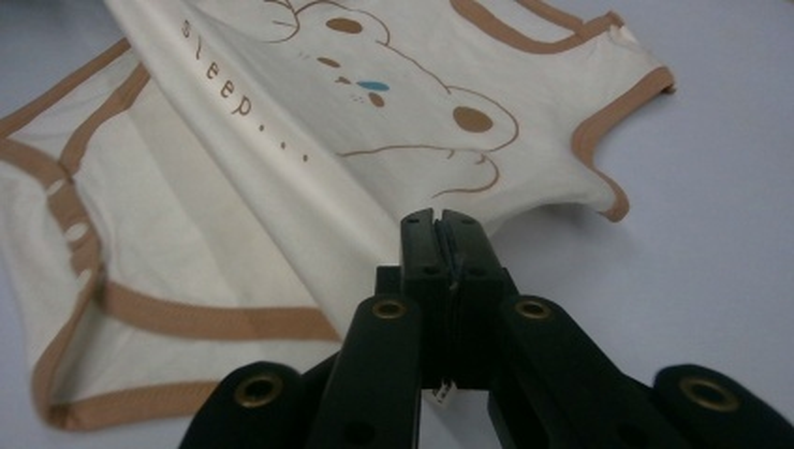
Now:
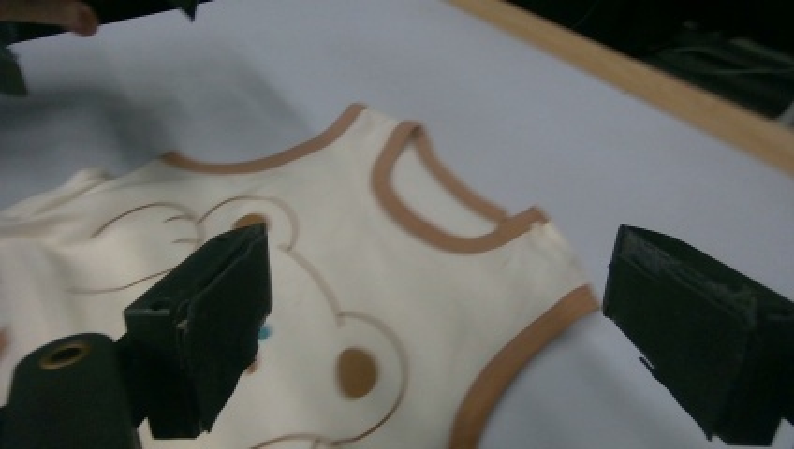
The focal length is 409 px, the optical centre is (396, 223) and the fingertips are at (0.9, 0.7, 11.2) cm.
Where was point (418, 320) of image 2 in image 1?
[515, 96]
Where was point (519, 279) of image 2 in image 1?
[601, 69]
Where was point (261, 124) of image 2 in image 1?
out of view
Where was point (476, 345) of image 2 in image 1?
[572, 111]
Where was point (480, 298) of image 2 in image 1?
[567, 83]
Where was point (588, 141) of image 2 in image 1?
out of view
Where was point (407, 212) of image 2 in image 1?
[489, 22]
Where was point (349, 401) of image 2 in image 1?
[472, 133]
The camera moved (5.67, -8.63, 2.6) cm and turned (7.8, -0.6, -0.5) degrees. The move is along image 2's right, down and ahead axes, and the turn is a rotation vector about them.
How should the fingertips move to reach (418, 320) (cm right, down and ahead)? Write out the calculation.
Match in image 1: (515, 96)
Lens distortion: small
Without the rotation = (515, 96) rotated by (-7.8, 0.6, 0.5) degrees = (517, 156)
Parallax in y = 156 − 320 = -164 px
Pixels from centre = 156 − 223 = -67 px
Depth = (focal length × move down − pixels from centre × move ahead) ÷ parallax = (409 × (-8.63) − (-67) × 2.6) ÷ (-164) = (-3529.67 − (-174.2)) ÷ (-164) = -3355.47 ÷ (-164) = 20.5 cm
Right of the camera = (x − centre x) × depth ÷ focal length = (418 − 396) × 20.5 ÷ 409 = 1.1 cm
Down from the camera = (y − centre y) × depth ÷ focal length = (320 − 223) × 20.5 ÷ 409 = 4.9 cm
Offset = (right, down, depth) − fingertips = (1.1, 4.9, 20.5) − (0.9, 0.7, 11.2) = (0.2, 4.2, 9.3) cm
If I closed now, would that point be between the fingertips? no
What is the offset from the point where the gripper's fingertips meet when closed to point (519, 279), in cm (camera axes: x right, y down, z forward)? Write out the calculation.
Match in image 1: (601, 69)
Lens distortion: small
Without the rotation = (601, 69) rotated by (-7.8, 0.6, 0.5) degrees = (599, 131)
Parallax in y = 131 − 279 = -148 px
Pixels from centre = 131 − 223 = -92 px
Depth = (focal length × move down − pixels from centre × move ahead) ÷ parallax = (409 × (-8.63) − (-92) × 2.6) ÷ (-148) = (-3529.67 − (-239.2)) ÷ (-148) = -3290.47 ÷ (-148) = 22.2 cm
Right of the camera = (x − centre x) × depth ÷ focal length = (519 − 396) × 22.2 ÷ 409 = 6.7 cm
Down from the camera = (y − centre y) × depth ÷ focal length = (279 − 223) × 22.2 ÷ 409 = 3.0 cm
Offset = (right, down, depth) − fingertips = (6.7, 3.0, 22.2) − (0.9, 0.7, 11.2) = (5.8, 2.3, 11.0) cm
If I closed now, would that point be between the fingertips? no
